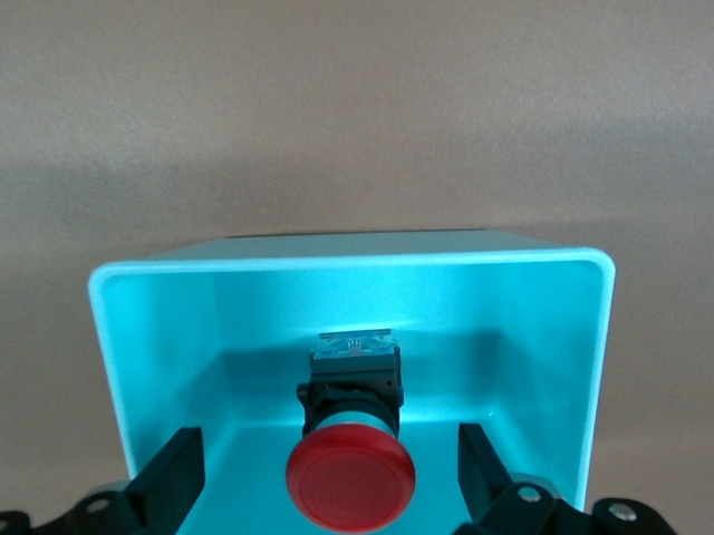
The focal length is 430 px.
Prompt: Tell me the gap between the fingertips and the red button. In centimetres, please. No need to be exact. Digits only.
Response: 4

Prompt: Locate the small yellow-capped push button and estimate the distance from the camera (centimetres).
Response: not in the image

